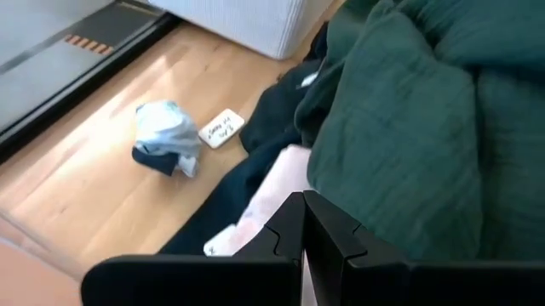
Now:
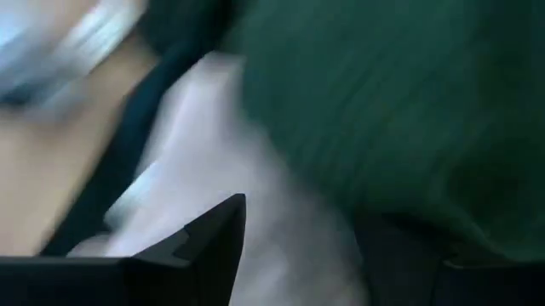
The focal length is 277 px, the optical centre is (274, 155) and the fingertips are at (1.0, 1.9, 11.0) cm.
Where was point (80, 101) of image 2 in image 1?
[195, 170]
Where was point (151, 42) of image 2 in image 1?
[248, 140]
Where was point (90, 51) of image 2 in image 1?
[210, 140]
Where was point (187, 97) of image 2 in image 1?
[287, 157]
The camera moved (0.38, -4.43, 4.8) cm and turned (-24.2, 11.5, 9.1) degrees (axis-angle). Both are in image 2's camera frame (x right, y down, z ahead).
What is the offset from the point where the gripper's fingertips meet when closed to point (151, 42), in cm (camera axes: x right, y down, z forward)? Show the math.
In image 1: (248, 140)
Lens distortion: small, but the parallax is too slight for a reliable depth
Estimated depth ≈ 22.0 cm
Right of the camera ≈ -9.9 cm
Down from the camera ≈ -9.1 cm
From the fingertips = (right, down, depth) - fingertips = (-9.9, -9.1, 22.0) - (1.0, 1.9, 11.0) = (-10.9, -11.0, 11.0) cm
Between the fingers? no
